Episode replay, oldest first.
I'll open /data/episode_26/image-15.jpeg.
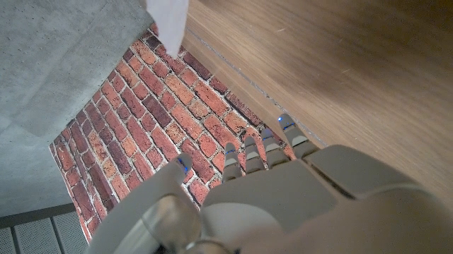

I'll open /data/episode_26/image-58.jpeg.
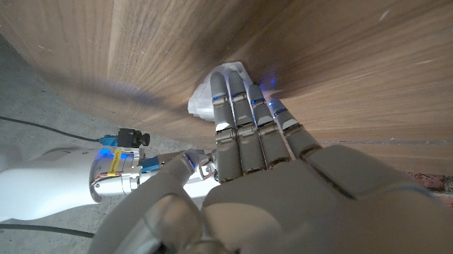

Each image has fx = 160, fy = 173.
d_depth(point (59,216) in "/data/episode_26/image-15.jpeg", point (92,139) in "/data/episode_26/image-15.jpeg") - 0.440 m
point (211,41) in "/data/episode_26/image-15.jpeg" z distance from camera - 0.353 m
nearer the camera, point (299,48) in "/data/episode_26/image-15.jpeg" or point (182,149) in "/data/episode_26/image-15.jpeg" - point (299,48) in "/data/episode_26/image-15.jpeg"
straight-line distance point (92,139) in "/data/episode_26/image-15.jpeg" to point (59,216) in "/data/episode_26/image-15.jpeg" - 0.971 m
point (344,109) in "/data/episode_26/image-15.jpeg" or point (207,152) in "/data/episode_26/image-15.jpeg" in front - point (344,109) in "/data/episode_26/image-15.jpeg"
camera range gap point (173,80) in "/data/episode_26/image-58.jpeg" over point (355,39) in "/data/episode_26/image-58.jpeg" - 0.100 m
